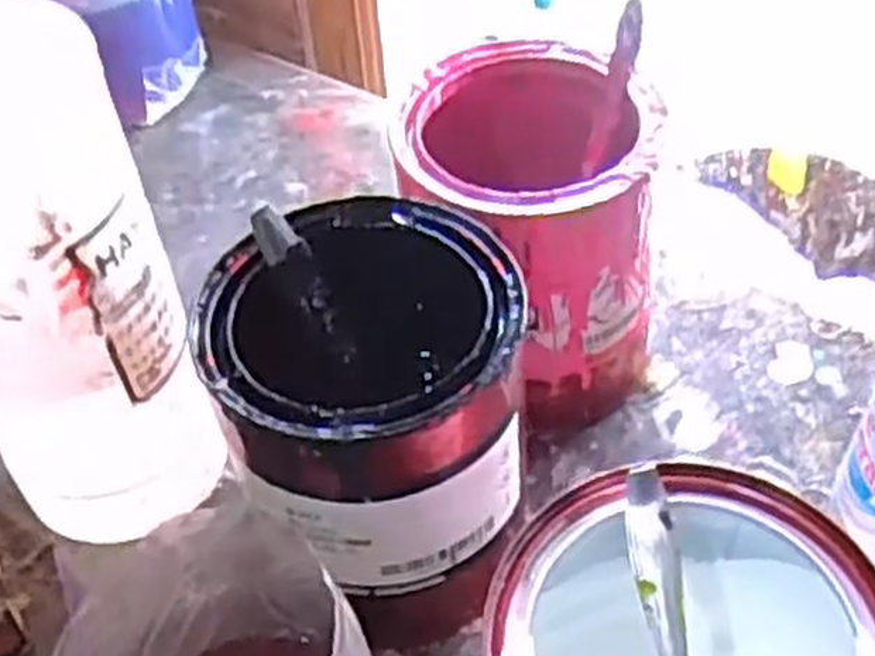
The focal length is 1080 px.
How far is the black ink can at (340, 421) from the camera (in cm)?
40.2
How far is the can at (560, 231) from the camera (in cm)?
47.4
